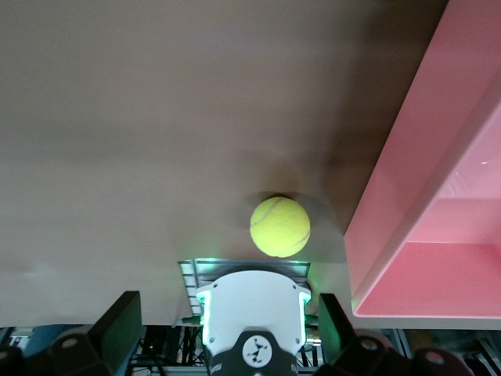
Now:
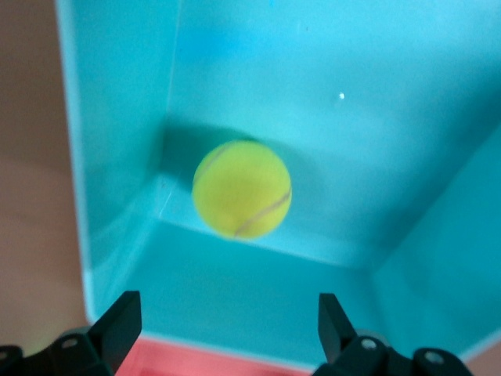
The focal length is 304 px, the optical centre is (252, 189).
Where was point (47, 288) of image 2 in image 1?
[269, 136]
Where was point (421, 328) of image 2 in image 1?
out of view
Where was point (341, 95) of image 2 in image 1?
out of view
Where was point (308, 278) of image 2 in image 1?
out of view
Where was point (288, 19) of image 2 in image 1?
out of view
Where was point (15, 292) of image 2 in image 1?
[229, 153]
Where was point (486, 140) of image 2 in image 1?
out of view
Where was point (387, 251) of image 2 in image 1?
out of view
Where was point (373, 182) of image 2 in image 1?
out of view
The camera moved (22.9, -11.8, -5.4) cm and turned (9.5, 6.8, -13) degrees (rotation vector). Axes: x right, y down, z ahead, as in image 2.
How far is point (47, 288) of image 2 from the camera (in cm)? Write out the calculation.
Match in image 1: (269, 136)
Lens distortion: small
Without the rotation = (269, 136) rotated by (-9.5, -6.8, 13) degrees = (239, 188)
Disparity in x = 239 - 47 = 192 px
Pixels from centre = 239 - 252 = -13 px
Depth = (focal length × move right - pixels from centre × move ahead) / disparity = (304 × 22.9 - (-13) × (-5.4)) / 192 = (6961.6 - 70.2) / 192 = 6891.4 / 192 = 35.9 cm
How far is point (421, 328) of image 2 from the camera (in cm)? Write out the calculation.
Match in image 1: out of view, so can't triangulate
Depth ≈ 22.7 cm
